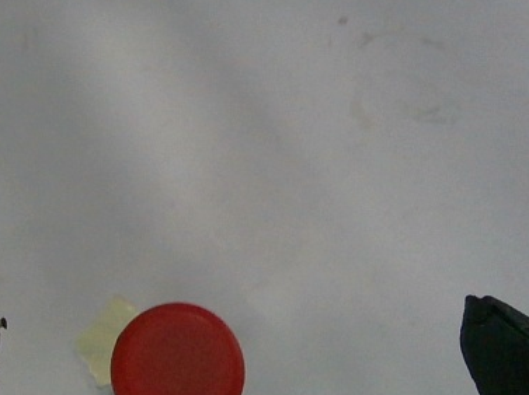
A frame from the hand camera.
- How distant is the small pale yellow scrap @ (98, 338) from the gripper fingertips? A rough figure will do. Reply in plain English.
- From the end effector fingertips to the small pale yellow scrap @ (98, 338) it is 143 mm.
- Is the tool tip left of the red button @ (176, 370)? Write 1 for yes and 0 for no.
- 0
- wrist cam: the red button @ (176, 370) above or below the jaws' center line, how far
A rough figure will do. Reply in plain English.
- Seen from the wrist camera, the red button @ (176, 370) sits off the gripper axis vertically, at 51 mm down.
- How much reach is still needed along the approach axis to get level with the red button @ (176, 370)? A rough figure will do. Reply in plain English.
- The approach-axis offset between the TCP and the red button @ (176, 370) is 36 mm.
